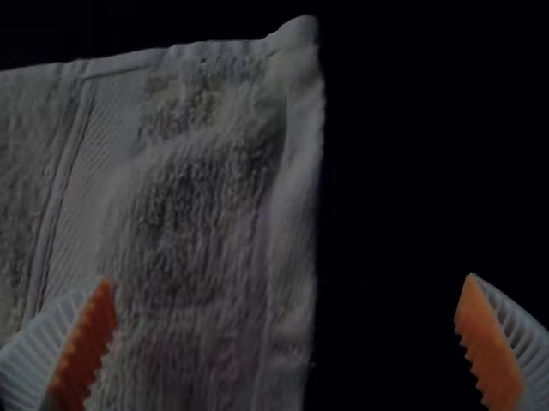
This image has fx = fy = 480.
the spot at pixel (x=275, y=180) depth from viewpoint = 13.1 cm
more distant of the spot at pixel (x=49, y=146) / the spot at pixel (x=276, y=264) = the spot at pixel (x=49, y=146)
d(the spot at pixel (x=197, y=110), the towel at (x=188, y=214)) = 3.4 cm
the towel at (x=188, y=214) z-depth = 13.0 cm
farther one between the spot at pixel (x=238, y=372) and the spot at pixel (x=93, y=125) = the spot at pixel (x=93, y=125)
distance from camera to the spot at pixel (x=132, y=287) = 12.4 cm
